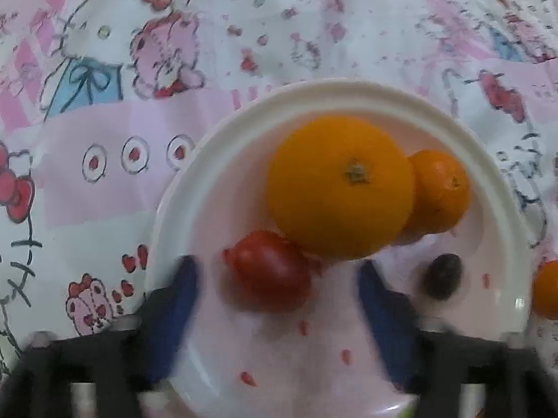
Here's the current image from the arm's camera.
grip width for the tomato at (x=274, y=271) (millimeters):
28
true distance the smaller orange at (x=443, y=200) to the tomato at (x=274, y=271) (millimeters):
84
